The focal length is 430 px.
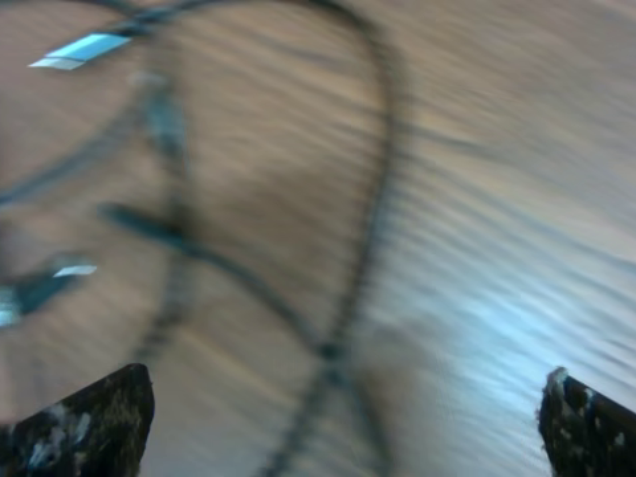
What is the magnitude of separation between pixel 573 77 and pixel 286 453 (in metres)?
0.19

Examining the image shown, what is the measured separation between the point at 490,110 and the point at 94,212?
169 mm

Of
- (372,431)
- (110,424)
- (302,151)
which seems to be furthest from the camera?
(302,151)

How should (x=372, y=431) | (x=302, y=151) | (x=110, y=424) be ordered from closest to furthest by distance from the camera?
1. (x=110, y=424)
2. (x=372, y=431)
3. (x=302, y=151)

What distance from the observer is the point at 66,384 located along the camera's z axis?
17.1cm

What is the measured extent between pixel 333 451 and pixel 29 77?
0.658 feet

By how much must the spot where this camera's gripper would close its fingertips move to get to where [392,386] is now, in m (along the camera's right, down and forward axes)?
(0.021, 0.022, 0.065)

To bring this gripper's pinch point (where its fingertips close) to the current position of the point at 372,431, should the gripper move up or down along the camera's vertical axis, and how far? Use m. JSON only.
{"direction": "down", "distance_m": 0.037}

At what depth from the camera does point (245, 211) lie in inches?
6.95

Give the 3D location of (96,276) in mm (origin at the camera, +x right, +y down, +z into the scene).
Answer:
(-87, 15, 177)

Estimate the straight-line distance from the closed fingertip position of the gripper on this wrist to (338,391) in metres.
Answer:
0.07

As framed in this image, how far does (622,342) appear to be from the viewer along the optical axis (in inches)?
6.08

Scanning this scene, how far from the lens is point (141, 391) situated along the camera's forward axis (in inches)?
3.72

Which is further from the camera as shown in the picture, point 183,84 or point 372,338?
point 183,84

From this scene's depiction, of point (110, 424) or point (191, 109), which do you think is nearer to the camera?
point (110, 424)

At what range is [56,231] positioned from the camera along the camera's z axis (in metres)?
0.18

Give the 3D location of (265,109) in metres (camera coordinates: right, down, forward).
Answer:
(-0.022, -0.054, 0.183)

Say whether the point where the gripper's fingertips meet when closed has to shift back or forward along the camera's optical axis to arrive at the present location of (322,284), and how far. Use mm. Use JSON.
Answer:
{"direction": "forward", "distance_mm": 74}

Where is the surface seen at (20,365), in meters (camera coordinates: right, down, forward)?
(-0.114, 0.049, 0.174)

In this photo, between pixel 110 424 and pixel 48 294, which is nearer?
pixel 110 424

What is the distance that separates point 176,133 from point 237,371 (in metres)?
0.10

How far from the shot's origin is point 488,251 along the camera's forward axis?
0.541 feet

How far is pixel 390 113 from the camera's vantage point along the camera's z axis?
178mm

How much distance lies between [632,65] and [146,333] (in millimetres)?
229

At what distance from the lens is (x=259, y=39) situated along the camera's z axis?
0.622 feet

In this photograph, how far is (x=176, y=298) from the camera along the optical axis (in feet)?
0.57

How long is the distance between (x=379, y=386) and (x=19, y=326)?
0.465 feet
